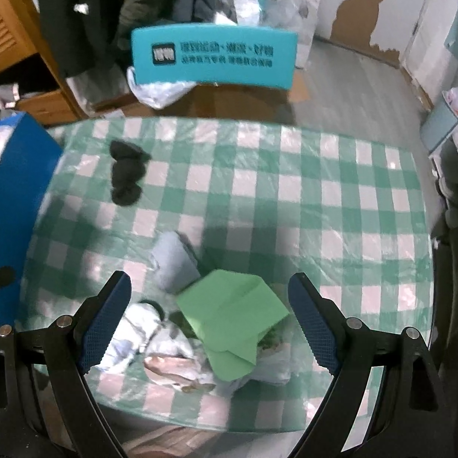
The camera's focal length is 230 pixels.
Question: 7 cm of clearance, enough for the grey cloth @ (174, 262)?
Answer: yes

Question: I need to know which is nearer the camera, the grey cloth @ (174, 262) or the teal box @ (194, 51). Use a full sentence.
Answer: In the comparison between the grey cloth @ (174, 262) and the teal box @ (194, 51), the closer to the camera is the grey cloth.

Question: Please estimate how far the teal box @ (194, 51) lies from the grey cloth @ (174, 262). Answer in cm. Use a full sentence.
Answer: The Euclidean distance from the teal box @ (194, 51) to the grey cloth @ (174, 262) measures 40.4 cm.

